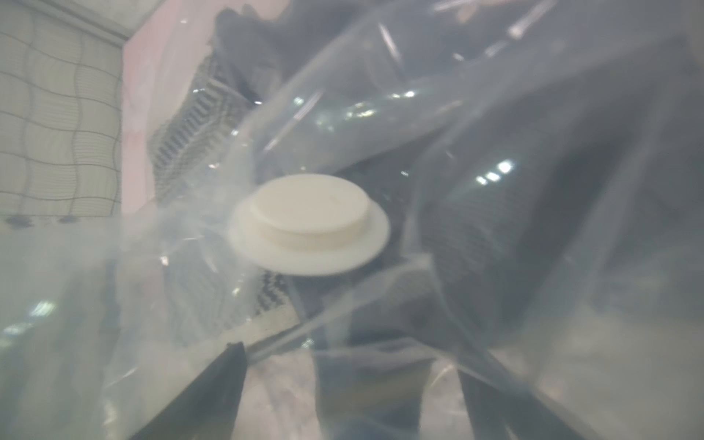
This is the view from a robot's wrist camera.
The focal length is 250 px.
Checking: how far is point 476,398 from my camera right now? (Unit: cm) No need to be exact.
8

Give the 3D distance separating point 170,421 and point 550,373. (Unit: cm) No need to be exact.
16

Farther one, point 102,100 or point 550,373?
point 102,100

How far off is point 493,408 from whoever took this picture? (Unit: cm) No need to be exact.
7

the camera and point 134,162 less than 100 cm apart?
yep

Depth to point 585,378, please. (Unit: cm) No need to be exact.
12

